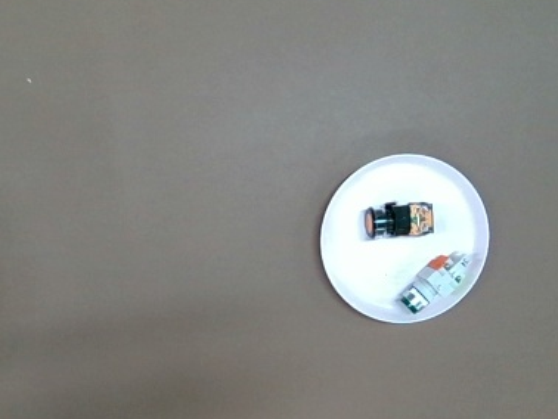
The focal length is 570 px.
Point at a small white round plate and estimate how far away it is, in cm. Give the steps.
Location: (369, 270)
Endpoints: (321, 239), (489, 239)
Apparent size = 489 − 321 = 168 px
Real size ≈ 18.6 cm
Depth = focal length × real size ÷ apparent size = 570 × 18.6 ÷ 168 = 63.1 cm
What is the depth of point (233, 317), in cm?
65.1
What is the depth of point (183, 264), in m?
0.643
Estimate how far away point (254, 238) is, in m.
0.639
